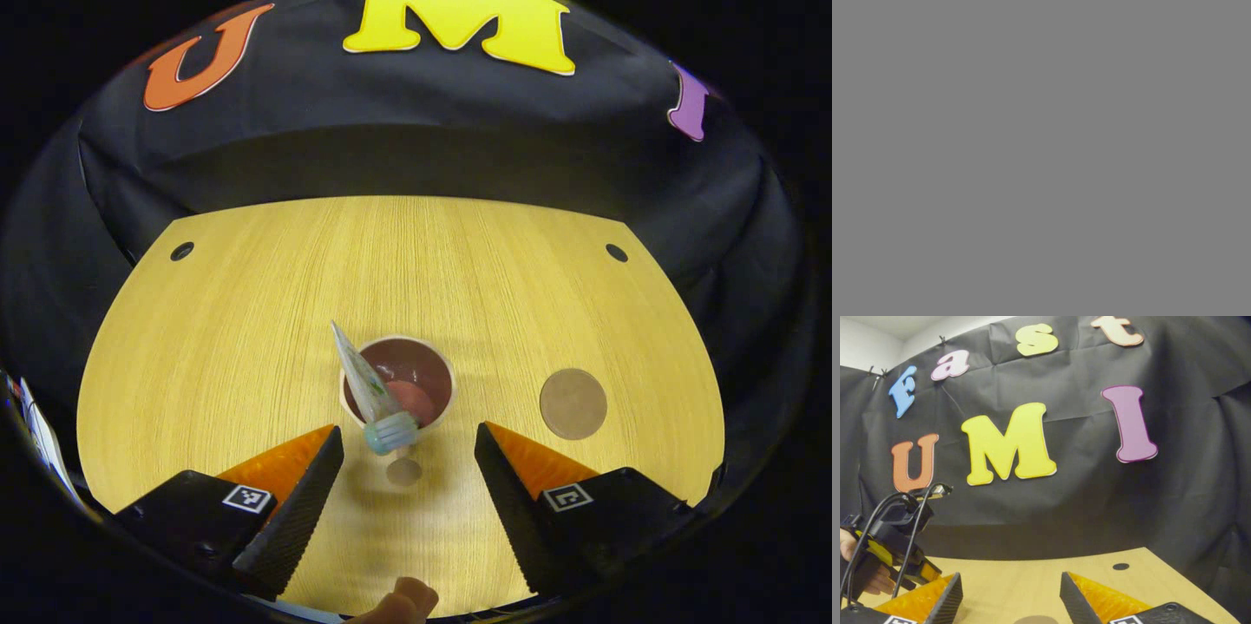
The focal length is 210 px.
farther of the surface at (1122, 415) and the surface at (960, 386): the surface at (960, 386)
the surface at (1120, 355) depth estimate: 69 centimetres
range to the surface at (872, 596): 32 centimetres
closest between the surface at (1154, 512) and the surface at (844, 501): the surface at (1154, 512)
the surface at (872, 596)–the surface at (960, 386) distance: 103 centimetres
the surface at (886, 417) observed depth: 97 centimetres
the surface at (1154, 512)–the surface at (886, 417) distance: 150 centimetres
